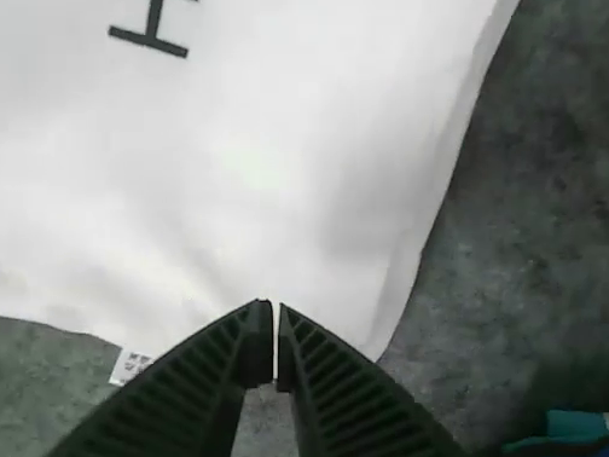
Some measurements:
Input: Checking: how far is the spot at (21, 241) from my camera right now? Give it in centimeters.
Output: About 17.7cm.
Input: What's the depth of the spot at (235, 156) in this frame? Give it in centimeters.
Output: About 16.5cm.
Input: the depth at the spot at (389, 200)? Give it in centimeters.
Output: About 16.9cm.
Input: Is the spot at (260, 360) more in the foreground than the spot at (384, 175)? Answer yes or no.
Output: Yes.
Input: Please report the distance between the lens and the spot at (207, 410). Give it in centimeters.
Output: About 9.5cm.
